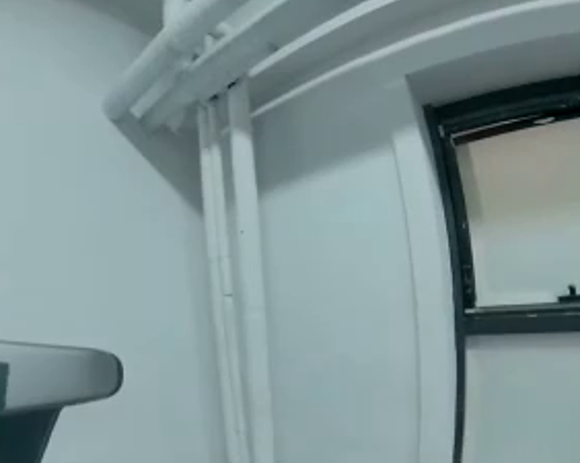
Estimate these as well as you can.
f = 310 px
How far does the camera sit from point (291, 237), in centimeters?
Roughly 132.5 cm from the viewpoint.

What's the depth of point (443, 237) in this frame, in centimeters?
The depth is 103.1 cm.

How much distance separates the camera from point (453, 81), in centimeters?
That's 114.8 cm.

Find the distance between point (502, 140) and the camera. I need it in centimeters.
I'd estimate 118.5 cm.

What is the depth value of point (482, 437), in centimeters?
Estimated at 102.3 cm.

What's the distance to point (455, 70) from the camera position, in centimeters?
That's 108.6 cm.

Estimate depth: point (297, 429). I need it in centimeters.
Around 117.4 cm.

